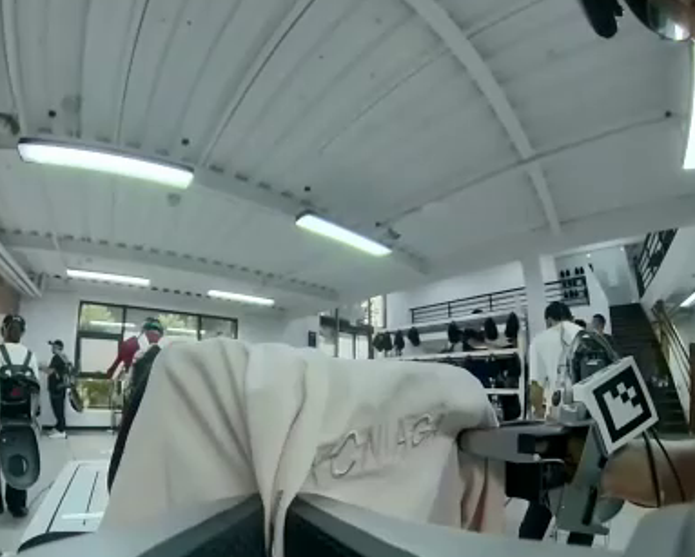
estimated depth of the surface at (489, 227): 368 cm
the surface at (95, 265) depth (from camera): 328 cm
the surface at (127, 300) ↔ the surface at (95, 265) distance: 105 cm
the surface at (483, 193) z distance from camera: 299 cm
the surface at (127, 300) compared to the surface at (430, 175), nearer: the surface at (430, 175)
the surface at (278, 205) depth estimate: 275 cm
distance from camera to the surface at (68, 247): 264 cm
